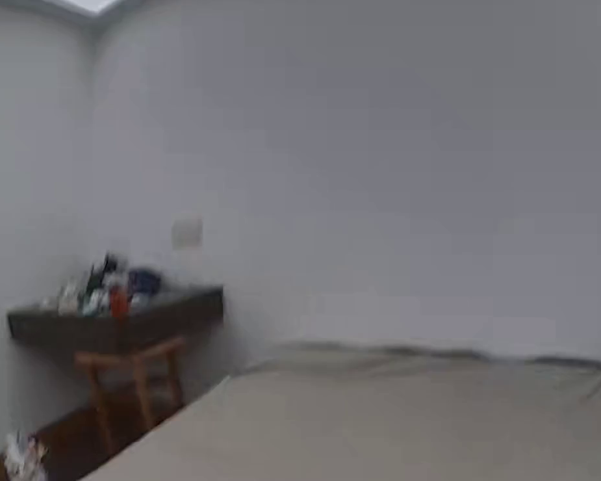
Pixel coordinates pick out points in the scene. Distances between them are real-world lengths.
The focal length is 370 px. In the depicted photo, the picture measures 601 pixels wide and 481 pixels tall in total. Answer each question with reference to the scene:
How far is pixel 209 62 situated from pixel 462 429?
1820 millimetres

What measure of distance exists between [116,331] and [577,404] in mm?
1465

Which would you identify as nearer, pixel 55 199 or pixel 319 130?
pixel 319 130

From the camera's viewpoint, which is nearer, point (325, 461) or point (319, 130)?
point (325, 461)

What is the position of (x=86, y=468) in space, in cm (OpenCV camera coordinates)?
(-109.3, 100.7, 137.5)

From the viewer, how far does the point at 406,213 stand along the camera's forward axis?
1.347 m

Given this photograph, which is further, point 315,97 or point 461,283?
point 315,97

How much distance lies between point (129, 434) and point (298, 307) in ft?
3.780

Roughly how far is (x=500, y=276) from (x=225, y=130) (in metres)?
1.298

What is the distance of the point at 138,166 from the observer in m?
1.857

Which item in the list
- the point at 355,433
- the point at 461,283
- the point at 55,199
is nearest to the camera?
the point at 355,433

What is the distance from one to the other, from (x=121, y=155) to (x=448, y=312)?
5.963 feet

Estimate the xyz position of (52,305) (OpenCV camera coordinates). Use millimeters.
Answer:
(-1126, 217, 1433)

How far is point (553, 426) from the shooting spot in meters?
0.690

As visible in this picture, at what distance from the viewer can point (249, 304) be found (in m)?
1.612

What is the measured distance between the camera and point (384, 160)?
1.376m

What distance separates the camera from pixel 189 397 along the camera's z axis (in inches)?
69.92

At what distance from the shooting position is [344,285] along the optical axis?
144.1 cm

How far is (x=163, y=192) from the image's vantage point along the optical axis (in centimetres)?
178.9

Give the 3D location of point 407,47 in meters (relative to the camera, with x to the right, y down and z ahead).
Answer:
(0.386, -0.790, 1.333)

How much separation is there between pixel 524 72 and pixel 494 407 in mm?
1201

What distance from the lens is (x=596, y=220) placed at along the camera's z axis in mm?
1065

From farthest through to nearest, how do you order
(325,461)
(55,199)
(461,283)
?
1. (55,199)
2. (461,283)
3. (325,461)
